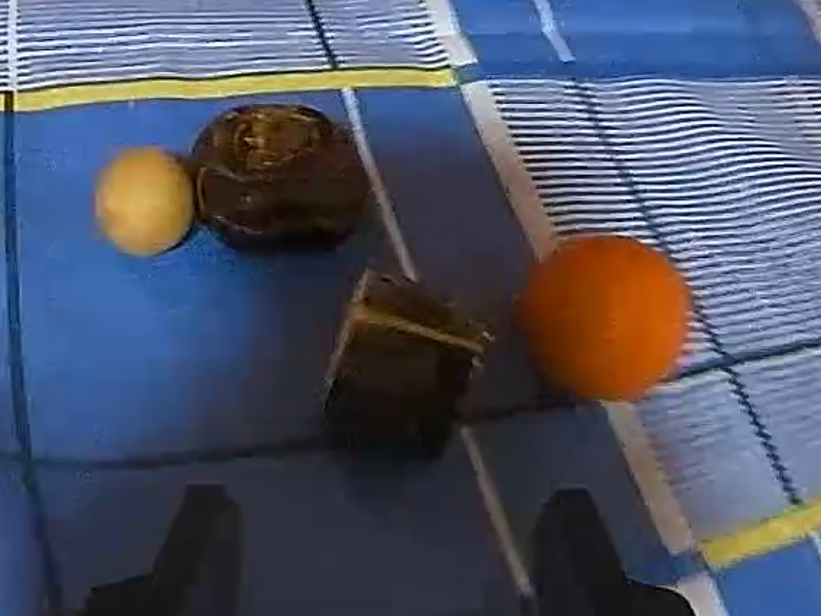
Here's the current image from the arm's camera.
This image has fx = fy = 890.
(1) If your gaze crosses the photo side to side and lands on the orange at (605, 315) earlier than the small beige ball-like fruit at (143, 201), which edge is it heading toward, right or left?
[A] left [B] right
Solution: A
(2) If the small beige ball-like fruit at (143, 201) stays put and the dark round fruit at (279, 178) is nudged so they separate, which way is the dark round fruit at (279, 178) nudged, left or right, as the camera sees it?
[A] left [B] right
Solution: B
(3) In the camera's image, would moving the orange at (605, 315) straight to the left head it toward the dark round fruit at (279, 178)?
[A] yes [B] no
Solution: A
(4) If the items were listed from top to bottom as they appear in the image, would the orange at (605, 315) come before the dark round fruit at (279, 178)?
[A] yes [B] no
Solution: B
